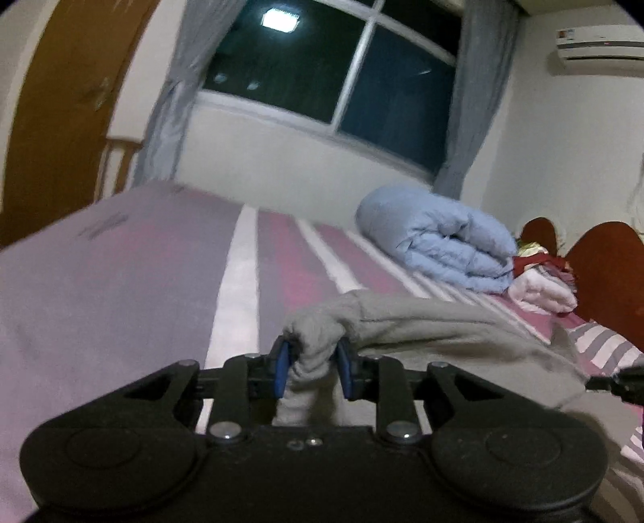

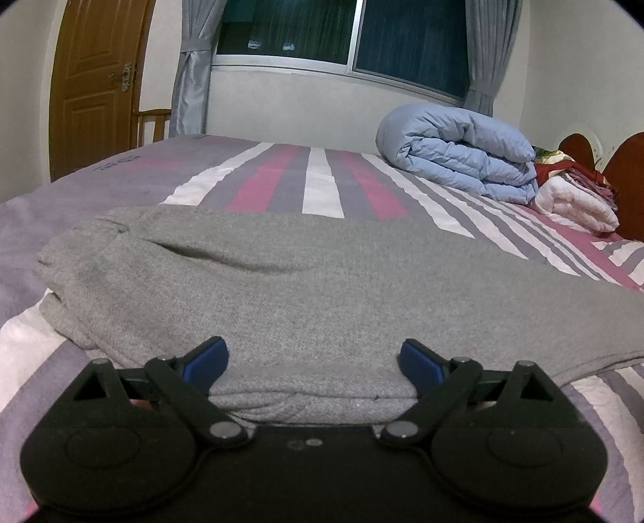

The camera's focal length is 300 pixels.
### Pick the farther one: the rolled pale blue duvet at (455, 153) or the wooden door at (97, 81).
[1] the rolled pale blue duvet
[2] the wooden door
[2]

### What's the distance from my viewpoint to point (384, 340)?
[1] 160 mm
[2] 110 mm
[1]

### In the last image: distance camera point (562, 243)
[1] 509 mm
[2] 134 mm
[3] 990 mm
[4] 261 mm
[1]

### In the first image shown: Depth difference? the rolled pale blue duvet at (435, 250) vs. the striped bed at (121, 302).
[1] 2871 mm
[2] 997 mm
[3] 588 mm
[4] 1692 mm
[3]

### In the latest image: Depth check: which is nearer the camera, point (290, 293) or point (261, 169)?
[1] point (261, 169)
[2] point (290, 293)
[2]

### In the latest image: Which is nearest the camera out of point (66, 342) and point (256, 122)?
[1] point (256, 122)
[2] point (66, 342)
[2]

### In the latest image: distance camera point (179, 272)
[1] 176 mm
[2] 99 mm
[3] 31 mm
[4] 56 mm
[1]

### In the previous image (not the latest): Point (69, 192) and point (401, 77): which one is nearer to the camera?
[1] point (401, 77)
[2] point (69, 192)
[2]

